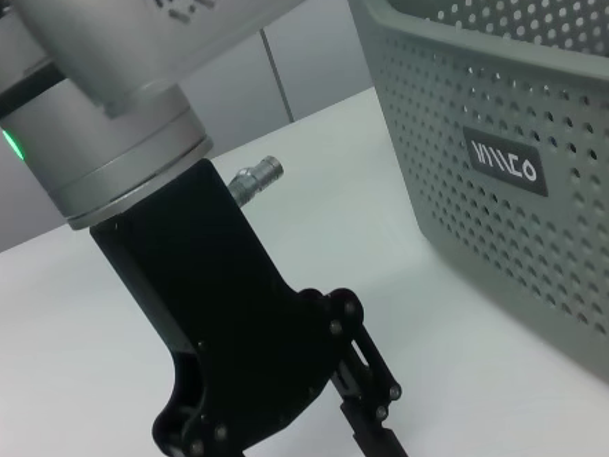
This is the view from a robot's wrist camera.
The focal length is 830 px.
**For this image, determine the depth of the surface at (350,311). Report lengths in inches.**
11.9

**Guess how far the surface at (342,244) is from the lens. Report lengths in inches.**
21.6

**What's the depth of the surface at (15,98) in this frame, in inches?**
9.3

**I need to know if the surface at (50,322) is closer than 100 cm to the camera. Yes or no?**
Yes.

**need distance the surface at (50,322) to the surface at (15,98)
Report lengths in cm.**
37.6

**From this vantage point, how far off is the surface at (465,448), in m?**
0.362

